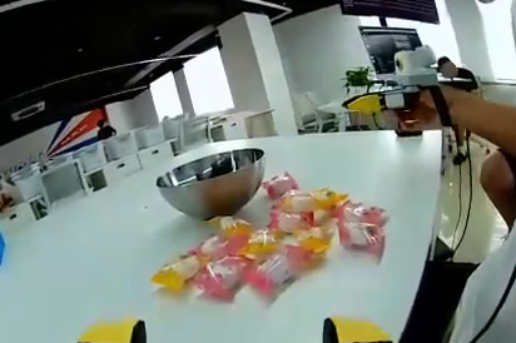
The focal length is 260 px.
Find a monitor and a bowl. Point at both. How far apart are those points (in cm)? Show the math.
Monitor: pixel (382, 40), depth ≈ 81.9 cm
Bowl: pixel (213, 185), depth ≈ 37.7 cm
Offset in the image plane ≈ 89.6 cm
Depth offset = 81.9 - 37.7 = 44.2 cm
Total distance = √(offset in the image plane² + depth offset²) = √(89.6² + 44.2²) = 99.9 cm
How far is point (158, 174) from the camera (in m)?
1.038
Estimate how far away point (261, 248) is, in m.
0.299
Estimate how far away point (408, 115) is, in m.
0.391
